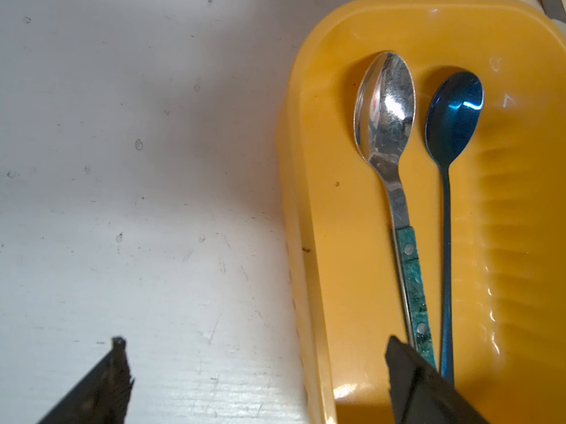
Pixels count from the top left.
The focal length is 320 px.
Operator: the spoon @ (455, 110) less than 40 centimeters from the end effector fingertips
Answer yes or no.
Robot: yes
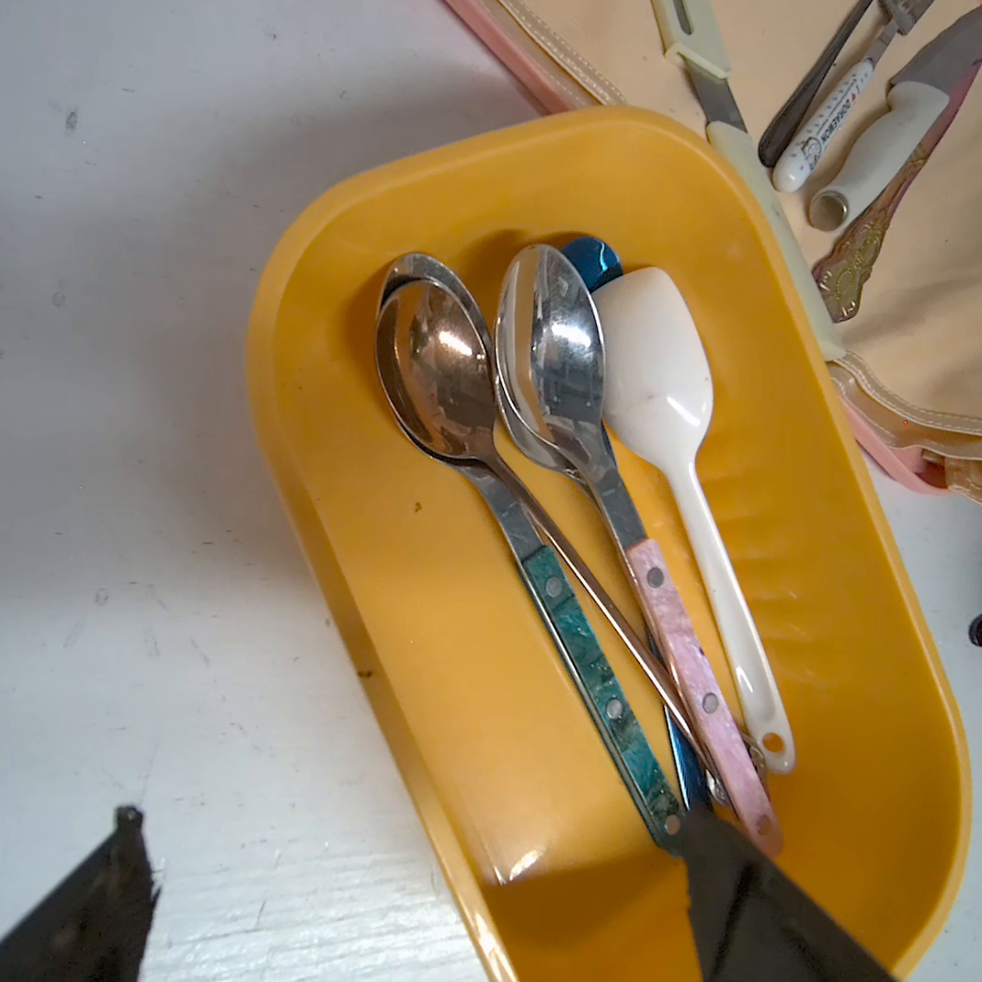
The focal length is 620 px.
Operator: the spoon @ (657, 365) less than 30 centimeters from the end effector fingertips
Answer yes or no.
Robot: yes
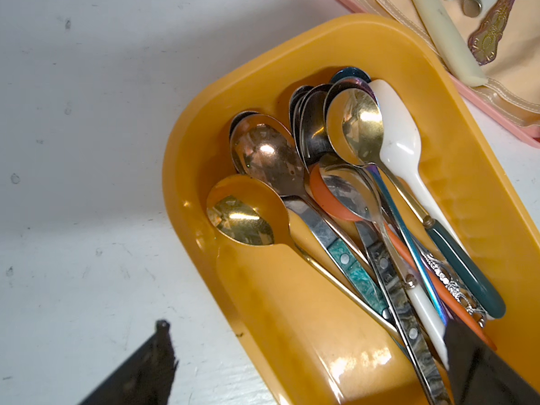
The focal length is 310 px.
Operator: the teal handle @ (477, 284) less than 25 centimeters from the end effector fingertips
Answer yes or no.
Robot: yes
